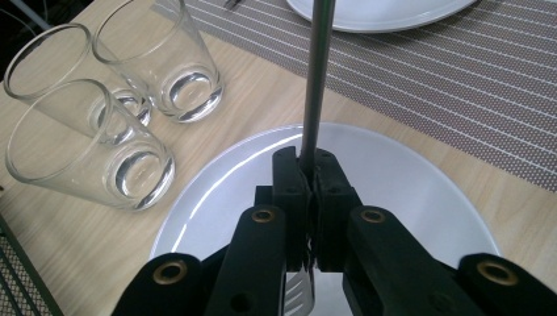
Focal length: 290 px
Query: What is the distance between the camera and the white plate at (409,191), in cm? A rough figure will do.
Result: roughly 17 cm
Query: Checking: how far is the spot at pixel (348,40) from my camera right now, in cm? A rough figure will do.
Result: roughly 26 cm
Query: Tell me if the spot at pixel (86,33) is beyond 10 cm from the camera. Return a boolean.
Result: true
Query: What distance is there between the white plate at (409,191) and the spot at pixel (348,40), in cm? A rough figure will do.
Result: roughly 15 cm
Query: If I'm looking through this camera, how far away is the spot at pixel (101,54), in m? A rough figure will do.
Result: roughly 0.20 m
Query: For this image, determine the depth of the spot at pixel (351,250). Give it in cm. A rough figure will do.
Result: roughly 8 cm
